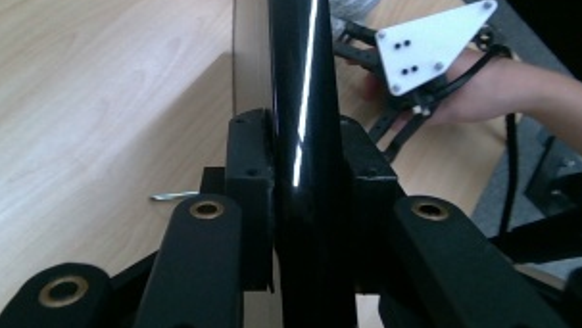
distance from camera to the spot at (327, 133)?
3.5 in.
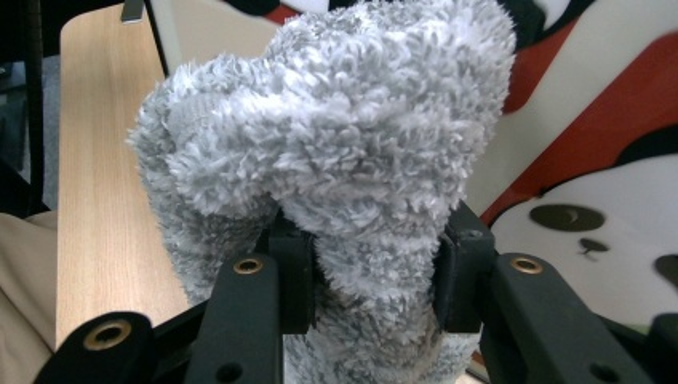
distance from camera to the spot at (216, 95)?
2.9 in.
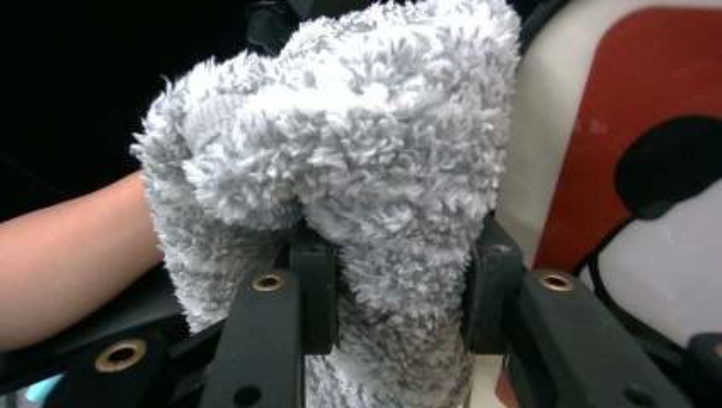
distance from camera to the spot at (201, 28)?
34.6 in.
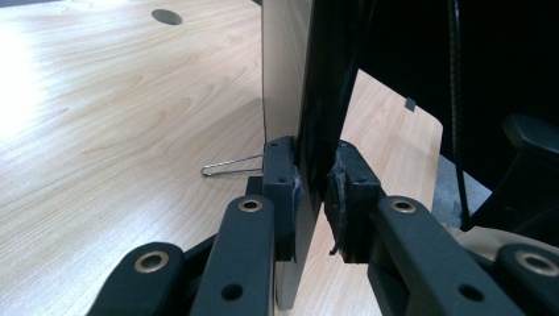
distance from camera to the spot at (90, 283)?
8.1 in.
